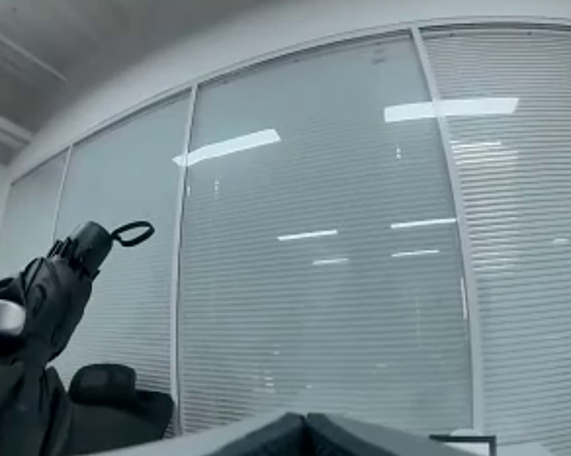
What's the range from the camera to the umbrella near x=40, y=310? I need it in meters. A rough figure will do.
0.18 m
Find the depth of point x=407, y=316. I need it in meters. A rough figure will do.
0.85 m
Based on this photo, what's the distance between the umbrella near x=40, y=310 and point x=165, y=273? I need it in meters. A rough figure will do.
1.10 m
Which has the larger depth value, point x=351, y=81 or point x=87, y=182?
point x=87, y=182
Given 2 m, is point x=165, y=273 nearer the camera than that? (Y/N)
Y
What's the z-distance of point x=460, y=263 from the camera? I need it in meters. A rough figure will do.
0.84 m
